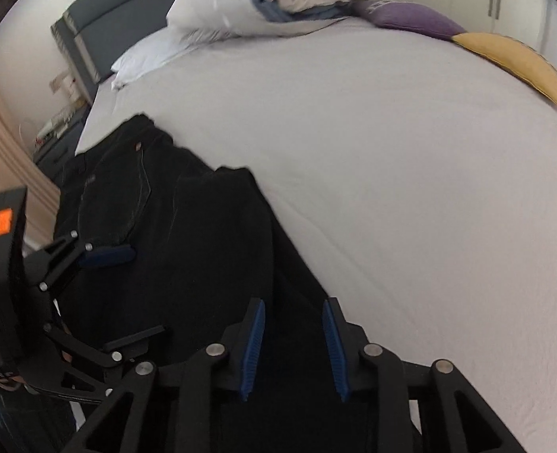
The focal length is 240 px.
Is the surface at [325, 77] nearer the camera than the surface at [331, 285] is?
No
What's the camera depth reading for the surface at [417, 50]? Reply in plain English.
Close to 42.6 cm.
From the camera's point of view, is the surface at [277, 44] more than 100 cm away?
No
